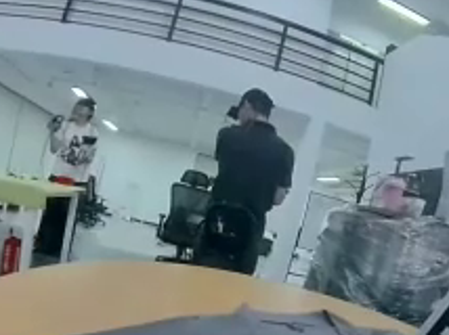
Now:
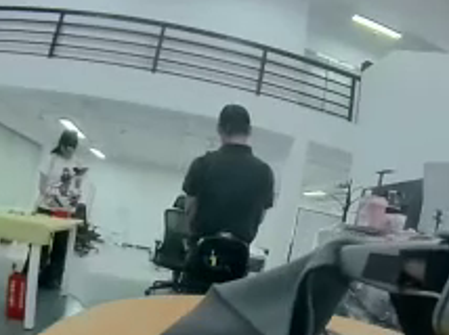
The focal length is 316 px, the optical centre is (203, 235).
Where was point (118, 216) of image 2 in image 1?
[128, 191]
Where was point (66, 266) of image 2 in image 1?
[66, 235]
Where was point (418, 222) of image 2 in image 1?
[436, 211]
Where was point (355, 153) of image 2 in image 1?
[374, 138]
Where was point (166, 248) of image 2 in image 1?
[172, 223]
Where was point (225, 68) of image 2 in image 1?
[244, 41]
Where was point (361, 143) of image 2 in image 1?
[381, 128]
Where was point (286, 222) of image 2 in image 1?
[297, 205]
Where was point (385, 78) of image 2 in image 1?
[409, 63]
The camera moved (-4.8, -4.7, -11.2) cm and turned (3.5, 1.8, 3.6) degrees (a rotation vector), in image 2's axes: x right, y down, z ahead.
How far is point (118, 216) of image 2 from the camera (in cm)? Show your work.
In image 1: (128, 191)
Lens distortion: small
With the camera's turn undone = (128, 191) rotated by (-3.5, -1.8, -3.6) degrees = (116, 215)
Shift in x = 116 - 118 = -2 px, too small to triangulate
Depth ≈ 831.0 cm
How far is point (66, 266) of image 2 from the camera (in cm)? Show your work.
In image 1: (66, 235)
Lens distortion: too large to triangulate
Depth ≈ 288.3 cm
